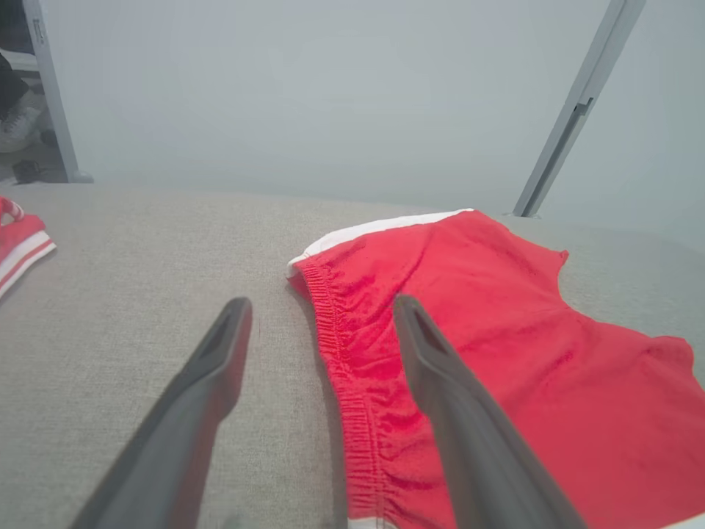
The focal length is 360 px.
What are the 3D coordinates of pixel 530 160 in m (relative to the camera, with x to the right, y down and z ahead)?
(0.392, -0.228, 0.824)

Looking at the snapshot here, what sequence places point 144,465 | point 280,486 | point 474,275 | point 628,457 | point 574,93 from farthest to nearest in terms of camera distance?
1. point 574,93
2. point 474,275
3. point 628,457
4. point 280,486
5. point 144,465

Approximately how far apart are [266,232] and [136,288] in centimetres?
13.8

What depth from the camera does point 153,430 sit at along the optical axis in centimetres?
6.3

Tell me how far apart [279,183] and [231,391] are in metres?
0.73

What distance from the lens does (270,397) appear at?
0.720ft

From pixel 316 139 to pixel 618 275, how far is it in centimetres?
55.4

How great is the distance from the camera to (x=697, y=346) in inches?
13.84

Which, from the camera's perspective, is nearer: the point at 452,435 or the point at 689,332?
the point at 452,435

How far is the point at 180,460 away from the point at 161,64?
74.6 cm

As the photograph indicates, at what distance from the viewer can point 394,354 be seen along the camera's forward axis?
0.792ft

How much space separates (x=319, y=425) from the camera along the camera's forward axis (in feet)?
0.69

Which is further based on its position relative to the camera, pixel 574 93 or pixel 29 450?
pixel 574 93

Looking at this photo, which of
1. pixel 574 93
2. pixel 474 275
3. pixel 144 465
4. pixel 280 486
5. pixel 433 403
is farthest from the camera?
pixel 574 93

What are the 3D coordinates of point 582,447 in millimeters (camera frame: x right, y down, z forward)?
(147, 116, 228)

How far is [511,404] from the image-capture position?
22.8 cm

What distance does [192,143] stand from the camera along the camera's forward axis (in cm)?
70.4

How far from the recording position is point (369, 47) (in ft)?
2.14

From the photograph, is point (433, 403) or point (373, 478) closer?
point (433, 403)

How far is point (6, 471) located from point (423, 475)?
0.692ft

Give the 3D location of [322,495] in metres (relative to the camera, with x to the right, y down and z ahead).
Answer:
(-0.016, 0.123, 0.184)

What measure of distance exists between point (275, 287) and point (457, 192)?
65.0cm

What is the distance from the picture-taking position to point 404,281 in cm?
30.6
